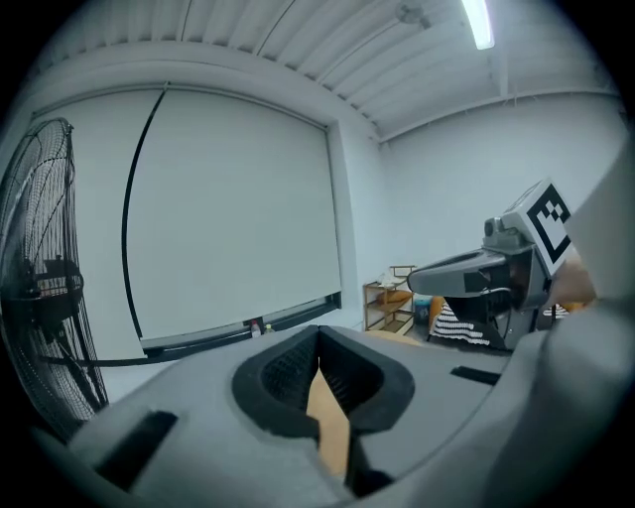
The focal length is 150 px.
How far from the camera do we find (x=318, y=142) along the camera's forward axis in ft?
4.964

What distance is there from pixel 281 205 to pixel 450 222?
2.057m

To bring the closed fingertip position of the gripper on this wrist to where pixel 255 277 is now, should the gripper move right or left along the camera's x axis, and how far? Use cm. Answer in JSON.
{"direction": "left", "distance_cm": 47.7}

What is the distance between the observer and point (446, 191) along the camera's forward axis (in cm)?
152.6

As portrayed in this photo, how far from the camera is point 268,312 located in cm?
111.3

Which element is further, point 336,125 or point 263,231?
point 336,125

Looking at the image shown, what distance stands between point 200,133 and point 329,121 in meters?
1.443

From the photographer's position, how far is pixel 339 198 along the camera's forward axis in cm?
156.5

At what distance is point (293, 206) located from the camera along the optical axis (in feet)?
4.230

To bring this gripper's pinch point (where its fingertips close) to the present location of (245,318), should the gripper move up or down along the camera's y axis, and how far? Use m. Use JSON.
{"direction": "down", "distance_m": 0.431}

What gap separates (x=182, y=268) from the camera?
2.479 ft

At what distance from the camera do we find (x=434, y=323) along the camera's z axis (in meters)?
1.203

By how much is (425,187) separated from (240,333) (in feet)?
9.101

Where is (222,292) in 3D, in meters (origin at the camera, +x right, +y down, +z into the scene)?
(-0.657, 0.264, 0.914)

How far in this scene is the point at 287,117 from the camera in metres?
1.251

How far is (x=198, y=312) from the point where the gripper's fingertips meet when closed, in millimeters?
1107

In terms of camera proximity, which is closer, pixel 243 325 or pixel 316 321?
pixel 243 325

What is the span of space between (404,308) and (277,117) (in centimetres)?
280.7

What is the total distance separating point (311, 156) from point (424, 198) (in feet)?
5.288

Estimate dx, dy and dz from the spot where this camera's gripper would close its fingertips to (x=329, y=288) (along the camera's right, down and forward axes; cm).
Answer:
(11.4, 30.4, 142.0)

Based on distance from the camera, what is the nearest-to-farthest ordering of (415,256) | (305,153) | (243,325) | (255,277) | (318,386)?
(318,386)
(255,277)
(243,325)
(305,153)
(415,256)

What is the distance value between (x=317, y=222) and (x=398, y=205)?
4.617 ft

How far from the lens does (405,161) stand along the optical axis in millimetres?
1868

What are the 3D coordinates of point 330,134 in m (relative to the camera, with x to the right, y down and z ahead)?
(0.156, -1.471, 1.548)

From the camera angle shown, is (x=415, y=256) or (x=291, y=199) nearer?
(x=291, y=199)

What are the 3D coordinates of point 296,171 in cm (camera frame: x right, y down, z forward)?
(-21.0, -79.3, 131.5)

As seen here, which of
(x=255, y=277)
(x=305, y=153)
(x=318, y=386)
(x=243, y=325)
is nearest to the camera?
(x=318, y=386)
